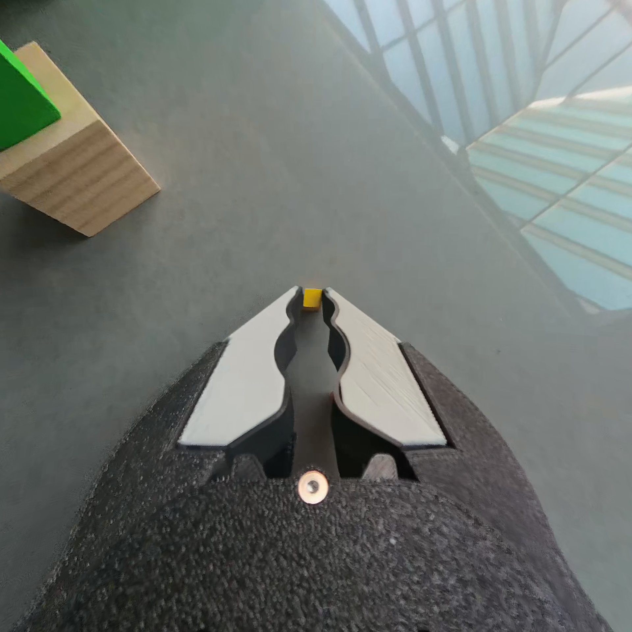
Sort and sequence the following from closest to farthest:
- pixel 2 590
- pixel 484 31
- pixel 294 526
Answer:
pixel 294 526, pixel 2 590, pixel 484 31

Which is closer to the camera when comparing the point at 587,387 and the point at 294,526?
the point at 294,526

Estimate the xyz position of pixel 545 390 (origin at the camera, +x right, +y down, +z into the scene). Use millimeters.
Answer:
(135, 44, 156)

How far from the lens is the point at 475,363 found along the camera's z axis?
6.17 inches

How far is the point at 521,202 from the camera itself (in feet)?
0.569

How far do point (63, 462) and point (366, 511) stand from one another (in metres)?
0.174

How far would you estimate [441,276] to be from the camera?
6.46 inches

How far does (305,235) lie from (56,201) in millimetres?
126

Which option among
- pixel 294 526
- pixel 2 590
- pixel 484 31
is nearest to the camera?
pixel 294 526

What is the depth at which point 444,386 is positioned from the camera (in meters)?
0.078

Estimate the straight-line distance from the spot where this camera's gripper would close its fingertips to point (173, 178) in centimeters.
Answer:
11.5

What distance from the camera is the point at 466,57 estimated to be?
18.8cm

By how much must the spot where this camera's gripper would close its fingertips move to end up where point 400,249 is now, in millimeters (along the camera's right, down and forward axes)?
(52, -27, 13)

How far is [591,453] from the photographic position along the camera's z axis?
0.497 feet

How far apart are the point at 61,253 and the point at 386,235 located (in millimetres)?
195

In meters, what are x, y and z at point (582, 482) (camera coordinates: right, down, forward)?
(0.150, 0.093, 0.149)

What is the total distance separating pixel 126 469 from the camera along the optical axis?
5.8cm

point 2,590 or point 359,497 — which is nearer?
point 359,497

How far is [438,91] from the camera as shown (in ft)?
0.601

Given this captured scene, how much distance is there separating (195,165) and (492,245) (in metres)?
0.195

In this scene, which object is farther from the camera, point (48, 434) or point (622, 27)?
point (622, 27)

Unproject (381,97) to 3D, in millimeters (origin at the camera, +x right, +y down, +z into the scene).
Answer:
(45, -149, 181)

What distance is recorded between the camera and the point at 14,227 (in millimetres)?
157

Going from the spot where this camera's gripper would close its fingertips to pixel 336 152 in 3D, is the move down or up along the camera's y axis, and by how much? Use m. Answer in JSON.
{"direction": "up", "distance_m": 0.093}

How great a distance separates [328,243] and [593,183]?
0.603 ft

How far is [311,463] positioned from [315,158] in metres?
0.185

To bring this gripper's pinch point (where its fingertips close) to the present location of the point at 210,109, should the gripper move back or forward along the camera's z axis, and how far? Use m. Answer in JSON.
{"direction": "forward", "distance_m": 0.022}
